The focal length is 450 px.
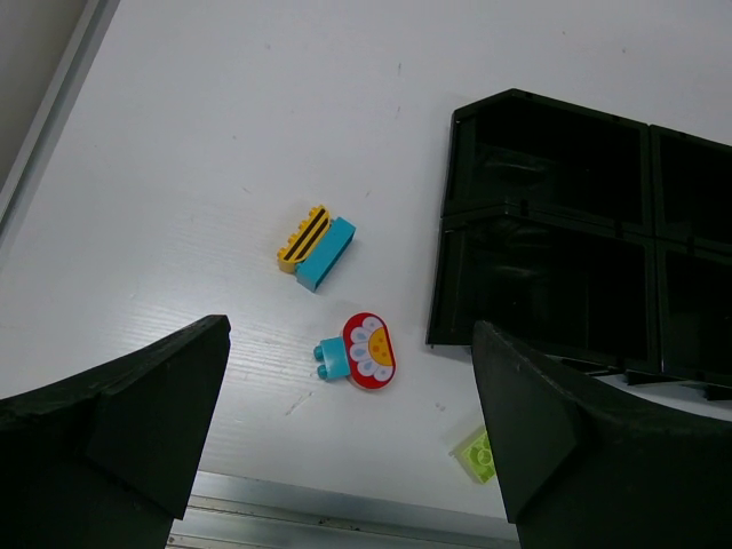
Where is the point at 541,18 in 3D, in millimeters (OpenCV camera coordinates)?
(216, -320, 547)

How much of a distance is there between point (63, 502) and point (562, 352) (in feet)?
1.136

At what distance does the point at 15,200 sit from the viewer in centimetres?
39.6

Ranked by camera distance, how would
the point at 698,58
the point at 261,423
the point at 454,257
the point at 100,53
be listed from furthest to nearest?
1. the point at 698,58
2. the point at 100,53
3. the point at 454,257
4. the point at 261,423

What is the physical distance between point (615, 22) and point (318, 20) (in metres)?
0.381

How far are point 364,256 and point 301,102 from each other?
0.576 ft

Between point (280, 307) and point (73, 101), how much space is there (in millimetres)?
282

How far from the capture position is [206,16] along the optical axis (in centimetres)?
46.8

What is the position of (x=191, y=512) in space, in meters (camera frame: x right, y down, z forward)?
(-0.137, 0.184, 0.350)

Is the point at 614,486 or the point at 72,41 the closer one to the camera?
the point at 614,486

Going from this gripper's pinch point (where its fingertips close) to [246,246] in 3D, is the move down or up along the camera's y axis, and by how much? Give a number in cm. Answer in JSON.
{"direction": "up", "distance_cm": 4.6}

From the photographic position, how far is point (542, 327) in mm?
434

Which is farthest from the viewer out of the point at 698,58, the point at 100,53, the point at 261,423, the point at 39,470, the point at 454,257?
the point at 698,58

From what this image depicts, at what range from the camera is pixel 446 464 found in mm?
387

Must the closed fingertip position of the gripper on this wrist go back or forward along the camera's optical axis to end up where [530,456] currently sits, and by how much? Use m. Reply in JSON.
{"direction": "back", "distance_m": 0.053}

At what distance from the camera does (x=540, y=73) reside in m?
0.523

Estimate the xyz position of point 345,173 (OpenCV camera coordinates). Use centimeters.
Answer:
(-2.0, -10.4, 44.5)

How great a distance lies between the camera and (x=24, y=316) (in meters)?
0.364

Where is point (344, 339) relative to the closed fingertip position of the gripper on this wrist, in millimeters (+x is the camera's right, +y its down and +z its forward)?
(-11, 33, 221)

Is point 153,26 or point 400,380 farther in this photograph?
point 153,26

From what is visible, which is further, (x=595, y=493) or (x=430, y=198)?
(x=430, y=198)

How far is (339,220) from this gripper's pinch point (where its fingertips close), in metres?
0.257

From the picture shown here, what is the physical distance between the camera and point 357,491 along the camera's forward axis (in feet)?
1.215

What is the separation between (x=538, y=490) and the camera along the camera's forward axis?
9.2cm

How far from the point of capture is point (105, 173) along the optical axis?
40.6 centimetres

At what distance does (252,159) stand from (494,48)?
31.5 centimetres

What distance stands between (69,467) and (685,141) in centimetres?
53.7
